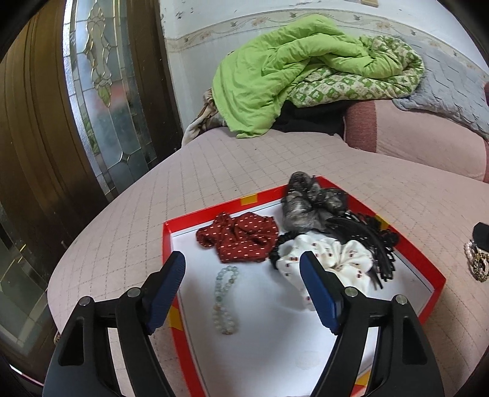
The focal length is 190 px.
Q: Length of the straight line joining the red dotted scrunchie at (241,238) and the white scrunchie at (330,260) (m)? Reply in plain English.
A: Straight-line distance, the red dotted scrunchie at (241,238) to the white scrunchie at (330,260): 0.099m.
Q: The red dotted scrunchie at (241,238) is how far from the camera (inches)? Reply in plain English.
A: Along the camera's viewing axis, the red dotted scrunchie at (241,238) is 8.2in out.
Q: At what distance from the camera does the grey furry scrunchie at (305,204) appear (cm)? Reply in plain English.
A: The grey furry scrunchie at (305,204) lies at roughly 22.4cm from the camera.
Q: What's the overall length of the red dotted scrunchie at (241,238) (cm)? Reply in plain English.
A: The overall length of the red dotted scrunchie at (241,238) works out to 9.0cm.
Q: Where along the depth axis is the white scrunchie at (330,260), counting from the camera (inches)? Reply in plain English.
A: The white scrunchie at (330,260) has a depth from the camera of 6.2in.
